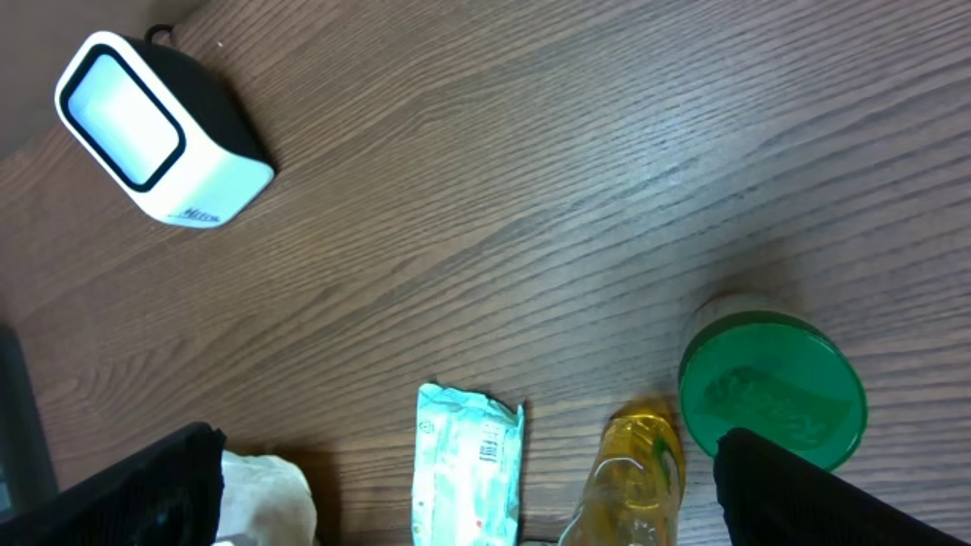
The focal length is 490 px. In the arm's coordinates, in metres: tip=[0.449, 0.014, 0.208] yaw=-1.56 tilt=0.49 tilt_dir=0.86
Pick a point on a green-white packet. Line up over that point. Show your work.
Green-white packet: at (471, 431)
Where the gripper would land: (616, 294)
Error right in the image: about -0.085 m
Error up in the image: about -0.092 m
Image right, in the arm's axes = (cos(yaw), sin(yaw)) = (cos(-1.56), sin(-1.56)) = (0.011, -1.000)
Image up, in the arm's axes = (-sin(yaw), cos(yaw)) = (1.000, 0.011)
Move = error right * image right + error up * image up = -0.085 * (0.011, -1.000) + (-0.092) * (1.000, 0.011) = (-0.093, 0.084) m
Target = tip + move = (0.449, 0.014) + (-0.093, 0.084) = (0.356, 0.098) m
Distance to move = sqrt((-0.093)^2 + 0.084^2) = 0.125 m
Lined up before the move (within 0.02 m)? 0.125 >= 0.02, so no
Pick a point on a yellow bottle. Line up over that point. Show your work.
Yellow bottle: at (628, 507)
Where the gripper would land: (616, 294)
Error right in the image: about 0.019 m
Error up in the image: about -0.080 m
Image right, in the arm's axes = (cos(yaw), sin(yaw)) = (cos(-1.56), sin(-1.56)) = (0.011, -1.000)
Image up, in the arm's axes = (-sin(yaw), cos(yaw)) = (1.000, 0.011)
Move = error right * image right + error up * image up = 0.019 * (0.011, -1.000) + (-0.080) * (1.000, 0.011) = (-0.080, -0.020) m
Target = tip + move = (0.449, 0.014) + (-0.080, -0.020) = (0.369, -0.006) m
Distance to move = sqrt((-0.080)^2 + (-0.020)^2) = 0.082 m
Lined up before the move (within 0.02 m)? 0.082 >= 0.02, so no
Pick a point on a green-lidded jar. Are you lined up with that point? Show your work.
Green-lidded jar: at (766, 376)
Where the gripper would land: (616, 294)
Error right in the image: about 0.068 m
Error up in the image: about -0.017 m
Image right, in the arm's axes = (cos(yaw), sin(yaw)) = (cos(-1.56), sin(-1.56)) = (0.011, -1.000)
Image up, in the arm's axes = (-sin(yaw), cos(yaw)) = (1.000, 0.011)
Move = error right * image right + error up * image up = 0.068 * (0.011, -1.000) + (-0.017) * (1.000, 0.011) = (-0.016, -0.068) m
Target = tip + move = (0.449, 0.014) + (-0.016, -0.068) = (0.433, -0.054) m
Distance to move = sqrt((-0.016)^2 + (-0.068)^2) = 0.070 m
Lined up (within 0.02 m)? 0.070 >= 0.02, so no
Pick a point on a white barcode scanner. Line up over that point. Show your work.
White barcode scanner: at (149, 112)
Where the gripper would land: (616, 294)
Error right in the image: about -0.301 m
Error up in the image: about 0.112 m
Image right, in the arm's axes = (cos(yaw), sin(yaw)) = (cos(-1.56), sin(-1.56)) = (0.011, -1.000)
Image up, in the arm's axes = (-sin(yaw), cos(yaw)) = (1.000, 0.011)
Move = error right * image right + error up * image up = -0.301 * (0.011, -1.000) + 0.112 * (1.000, 0.011) = (0.109, 0.302) m
Target = tip + move = (0.449, 0.014) + (0.109, 0.302) = (0.558, 0.316) m
Distance to move = sqrt(0.109^2 + 0.302^2) = 0.321 m
Lined up before the move (within 0.02 m)? 0.321 >= 0.02, so no
